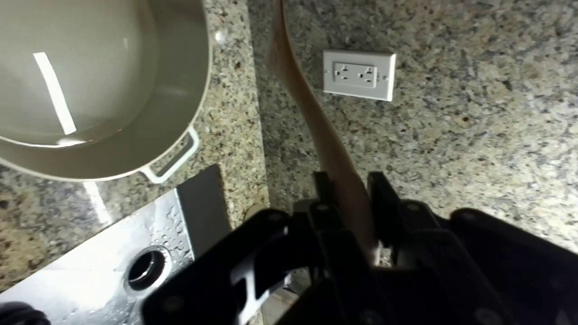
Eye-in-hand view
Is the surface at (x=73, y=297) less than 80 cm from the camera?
yes
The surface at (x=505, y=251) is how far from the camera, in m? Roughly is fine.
Somewhere near 0.11 m.
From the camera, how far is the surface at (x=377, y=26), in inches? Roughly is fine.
Depth: 18 in.
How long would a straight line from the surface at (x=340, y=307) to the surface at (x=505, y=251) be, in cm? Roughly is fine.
Just about 7 cm.
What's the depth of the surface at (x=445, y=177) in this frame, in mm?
Roughly 504 mm from the viewpoint.
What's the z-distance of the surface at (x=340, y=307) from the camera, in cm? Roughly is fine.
Around 7 cm.
